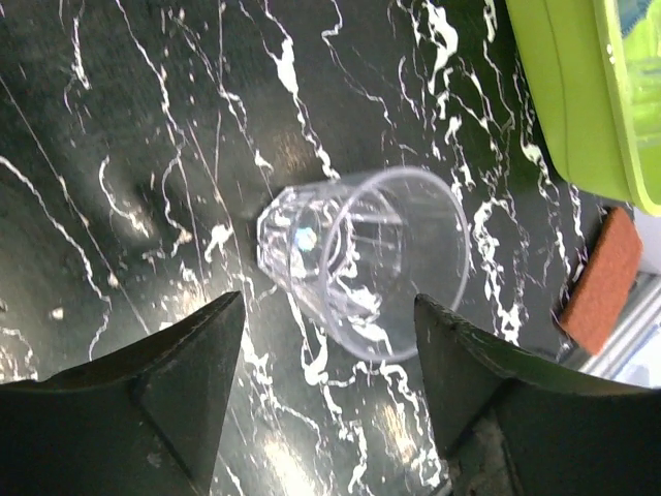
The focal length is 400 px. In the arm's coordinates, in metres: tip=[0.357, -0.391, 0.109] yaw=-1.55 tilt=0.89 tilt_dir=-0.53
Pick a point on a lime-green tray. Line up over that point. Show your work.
Lime-green tray: pixel (568, 38)
Spot straight below the gripper: (237, 266)
Offset right in the image ≈ 0.209 m
Offset up in the image ≈ 0.147 m
Image right, in the arm's axes = (cos(yaw), sin(yaw)) = (cos(-1.55), sin(-1.55)) = (0.021, -1.000)
Image up, in the arm's axes = (-sin(yaw), cos(yaw)) = (1.000, 0.021)
Move = offset right · image right + offset up · image up = 0.209 · (0.021, -1.000) + 0.147 · (1.000, 0.021) = (0.151, -0.206) m
New position = tip + move = (0.357, -0.391) + (0.151, -0.206) = (0.508, -0.597) m
Length of the move = √(0.151² + (-0.206)²) = 0.255 m
Lined up before the move (within 0.02 m)? 0.255 ≥ 0.02, so no
